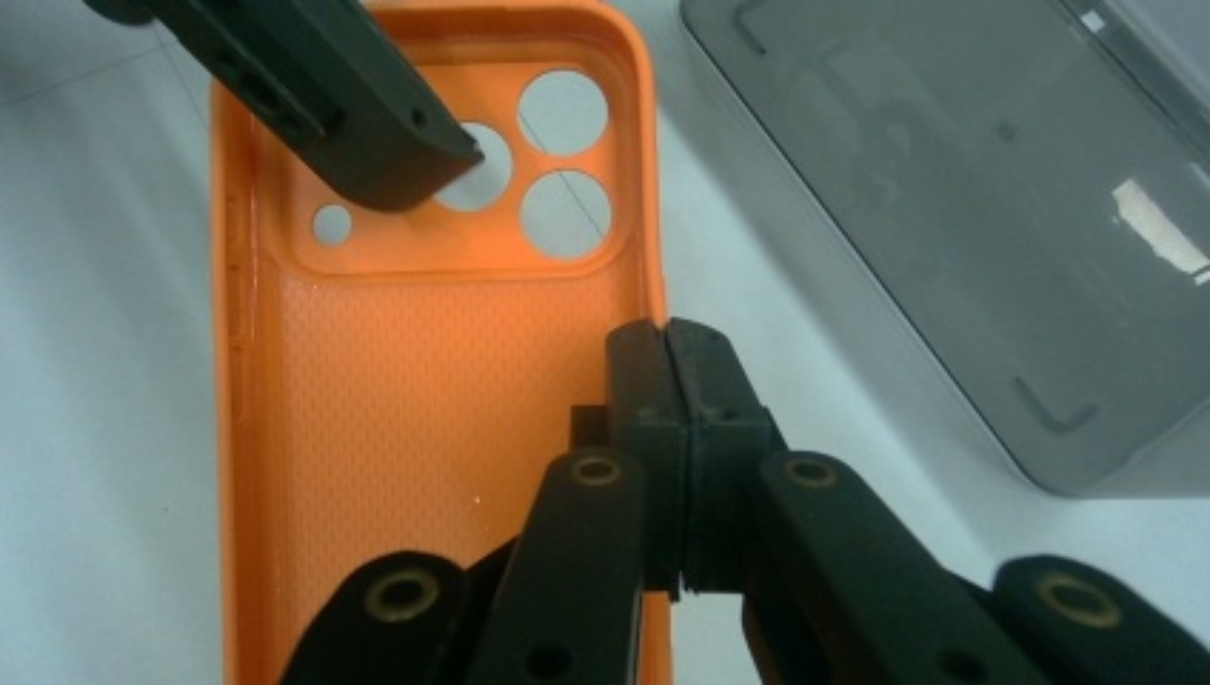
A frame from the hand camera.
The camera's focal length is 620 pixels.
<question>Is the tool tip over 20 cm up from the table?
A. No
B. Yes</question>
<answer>A. No</answer>
